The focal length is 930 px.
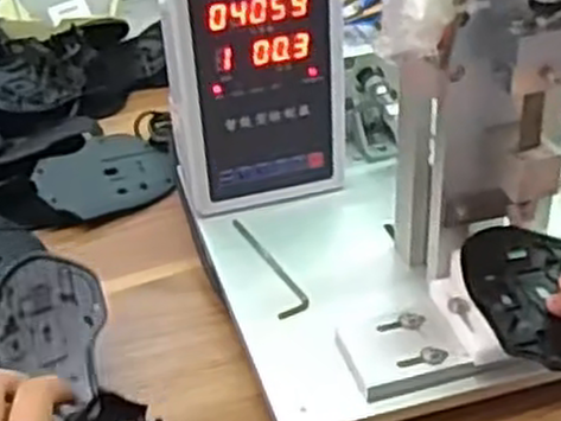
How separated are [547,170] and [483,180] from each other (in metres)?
0.048

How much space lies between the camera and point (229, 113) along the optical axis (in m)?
0.613

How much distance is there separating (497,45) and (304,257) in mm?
199

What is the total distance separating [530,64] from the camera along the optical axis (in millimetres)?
448

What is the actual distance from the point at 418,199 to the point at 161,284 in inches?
7.52

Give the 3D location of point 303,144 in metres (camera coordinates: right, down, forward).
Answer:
(0.015, -0.045, 0.640)

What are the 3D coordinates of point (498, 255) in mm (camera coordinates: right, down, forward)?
(121, 25, 525)

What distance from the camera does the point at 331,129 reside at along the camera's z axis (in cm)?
64.1

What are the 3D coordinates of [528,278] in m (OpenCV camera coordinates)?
(0.133, 0.037, 0.509)

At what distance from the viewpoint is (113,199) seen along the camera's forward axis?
70.4cm

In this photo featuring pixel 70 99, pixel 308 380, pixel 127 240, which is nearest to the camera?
pixel 308 380

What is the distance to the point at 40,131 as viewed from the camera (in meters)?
0.759

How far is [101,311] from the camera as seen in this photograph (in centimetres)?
55.1

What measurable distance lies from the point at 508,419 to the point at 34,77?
49.2cm

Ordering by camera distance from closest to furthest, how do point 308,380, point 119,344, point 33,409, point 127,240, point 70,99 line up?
point 33,409, point 308,380, point 119,344, point 127,240, point 70,99

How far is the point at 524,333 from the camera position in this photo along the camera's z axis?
47.5 cm

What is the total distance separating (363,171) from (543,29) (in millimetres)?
254

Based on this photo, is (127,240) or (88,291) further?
(127,240)

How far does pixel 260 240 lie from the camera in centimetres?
62.8

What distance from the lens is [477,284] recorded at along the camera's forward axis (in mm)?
506

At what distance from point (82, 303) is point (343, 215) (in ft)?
0.632

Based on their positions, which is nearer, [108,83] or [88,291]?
[88,291]

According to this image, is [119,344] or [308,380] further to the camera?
[119,344]
